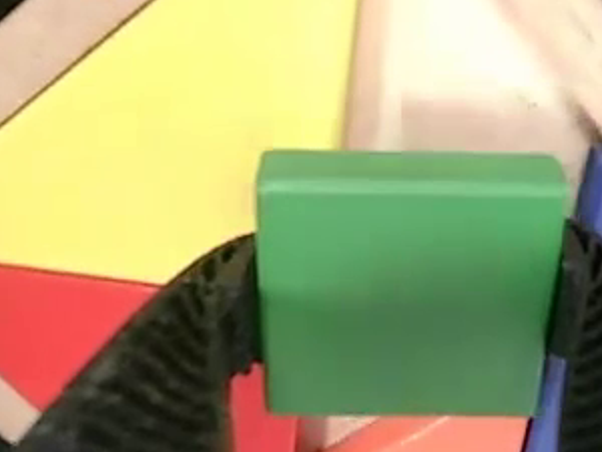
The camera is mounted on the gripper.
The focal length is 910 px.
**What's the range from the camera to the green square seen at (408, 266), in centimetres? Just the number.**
11.8

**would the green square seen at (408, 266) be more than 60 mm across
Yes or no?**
No

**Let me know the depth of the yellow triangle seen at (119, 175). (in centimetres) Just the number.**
13.1

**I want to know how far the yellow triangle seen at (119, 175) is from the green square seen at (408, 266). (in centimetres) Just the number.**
4.5

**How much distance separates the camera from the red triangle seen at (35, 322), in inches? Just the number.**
5.6

